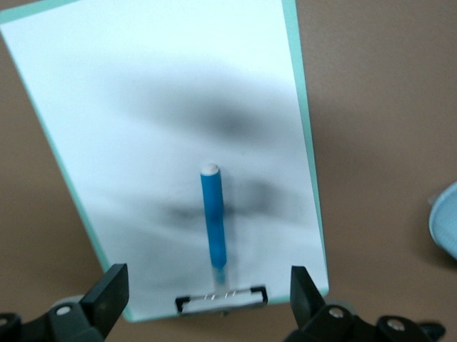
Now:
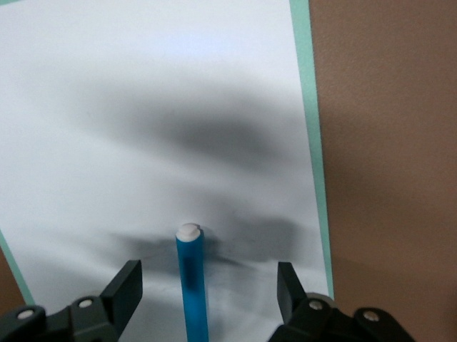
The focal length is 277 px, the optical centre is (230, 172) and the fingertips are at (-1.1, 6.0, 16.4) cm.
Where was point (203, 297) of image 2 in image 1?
[222, 229]
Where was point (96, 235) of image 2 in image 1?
[134, 188]
